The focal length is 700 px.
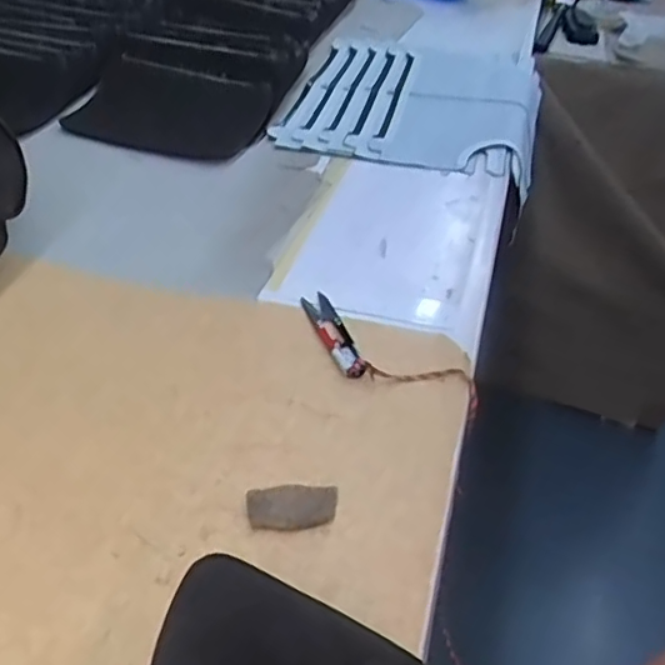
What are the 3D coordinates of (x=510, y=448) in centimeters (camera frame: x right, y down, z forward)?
(39.8, 25.9, 156.6)

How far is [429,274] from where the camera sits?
2.045ft

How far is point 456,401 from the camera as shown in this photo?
20.25 inches

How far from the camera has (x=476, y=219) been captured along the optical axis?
67.7 centimetres

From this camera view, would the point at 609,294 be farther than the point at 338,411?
Yes

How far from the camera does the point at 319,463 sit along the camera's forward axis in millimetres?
456

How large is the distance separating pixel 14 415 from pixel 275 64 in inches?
21.29

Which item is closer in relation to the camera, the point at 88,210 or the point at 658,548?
the point at 88,210

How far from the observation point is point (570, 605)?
171.0 cm

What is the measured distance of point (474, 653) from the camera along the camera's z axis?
168.0 centimetres

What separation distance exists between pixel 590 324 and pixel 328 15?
78.6 centimetres

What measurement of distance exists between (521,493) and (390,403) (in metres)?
1.240

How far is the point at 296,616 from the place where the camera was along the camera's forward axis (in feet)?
1.063

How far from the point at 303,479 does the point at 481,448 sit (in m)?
1.202

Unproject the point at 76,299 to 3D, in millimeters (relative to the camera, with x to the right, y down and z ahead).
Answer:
(-213, -28, 584)

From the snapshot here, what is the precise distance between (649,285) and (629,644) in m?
0.978

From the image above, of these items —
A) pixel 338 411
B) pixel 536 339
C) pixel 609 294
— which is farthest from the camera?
pixel 536 339

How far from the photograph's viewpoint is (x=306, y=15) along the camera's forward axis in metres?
1.048

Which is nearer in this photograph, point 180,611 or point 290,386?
point 180,611

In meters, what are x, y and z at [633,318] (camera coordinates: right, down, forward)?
(0.598, -0.029, 1.394)

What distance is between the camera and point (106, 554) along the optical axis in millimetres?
413

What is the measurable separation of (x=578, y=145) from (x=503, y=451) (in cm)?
75.0

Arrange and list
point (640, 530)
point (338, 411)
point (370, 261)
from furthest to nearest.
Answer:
point (640, 530)
point (370, 261)
point (338, 411)
